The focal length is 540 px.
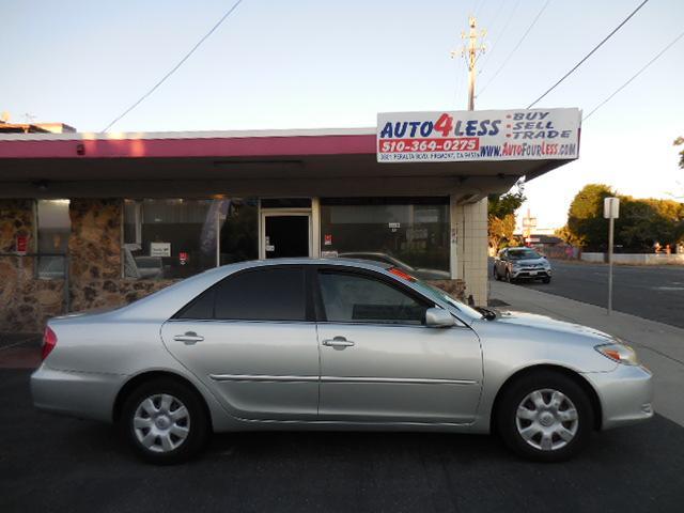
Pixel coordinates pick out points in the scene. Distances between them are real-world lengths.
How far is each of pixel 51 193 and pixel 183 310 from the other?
23.6ft

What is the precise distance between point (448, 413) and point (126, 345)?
246cm

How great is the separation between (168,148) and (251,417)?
4.51 metres

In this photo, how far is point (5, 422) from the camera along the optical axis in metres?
5.13

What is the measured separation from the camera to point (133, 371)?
404cm

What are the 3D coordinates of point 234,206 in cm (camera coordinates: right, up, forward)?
(-198, 92, 996)

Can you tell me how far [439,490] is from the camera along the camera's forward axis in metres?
3.66

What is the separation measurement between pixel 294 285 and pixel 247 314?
428 millimetres

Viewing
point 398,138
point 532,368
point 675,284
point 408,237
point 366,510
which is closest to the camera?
point 366,510

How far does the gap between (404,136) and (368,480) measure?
4.54m

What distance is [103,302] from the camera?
1002cm

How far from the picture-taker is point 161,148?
7.30 meters

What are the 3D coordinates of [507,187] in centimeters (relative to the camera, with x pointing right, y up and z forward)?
(288, 120, 941)

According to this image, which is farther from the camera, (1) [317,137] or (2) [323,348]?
(1) [317,137]

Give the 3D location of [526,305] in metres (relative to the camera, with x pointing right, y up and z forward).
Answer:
(4.99, -1.32, 14.60)

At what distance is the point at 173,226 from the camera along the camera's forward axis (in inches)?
398

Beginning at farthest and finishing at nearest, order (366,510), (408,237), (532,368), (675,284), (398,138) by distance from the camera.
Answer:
1. (675,284)
2. (408,237)
3. (398,138)
4. (532,368)
5. (366,510)

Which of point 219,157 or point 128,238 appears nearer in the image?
point 219,157

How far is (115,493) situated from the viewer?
12.0ft

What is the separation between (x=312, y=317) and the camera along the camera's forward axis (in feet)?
13.5

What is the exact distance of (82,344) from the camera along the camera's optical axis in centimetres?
413

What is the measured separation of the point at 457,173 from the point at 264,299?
5.46m

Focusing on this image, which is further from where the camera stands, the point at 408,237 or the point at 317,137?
the point at 408,237
